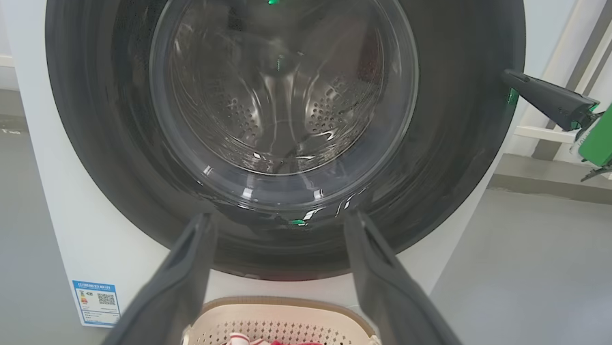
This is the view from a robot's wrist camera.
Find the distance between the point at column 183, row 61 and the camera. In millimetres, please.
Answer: The point at column 183, row 61 sits about 365 mm away.
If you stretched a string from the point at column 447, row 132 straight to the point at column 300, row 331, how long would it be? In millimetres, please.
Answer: 388 mm or so.
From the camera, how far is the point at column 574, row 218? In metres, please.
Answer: Somewhere near 1.284 m.
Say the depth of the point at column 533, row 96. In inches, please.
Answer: Estimated at 11.0 in.
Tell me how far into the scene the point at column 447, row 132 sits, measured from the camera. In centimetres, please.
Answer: About 37.5 cm.
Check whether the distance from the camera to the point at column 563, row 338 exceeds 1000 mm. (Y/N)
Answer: N
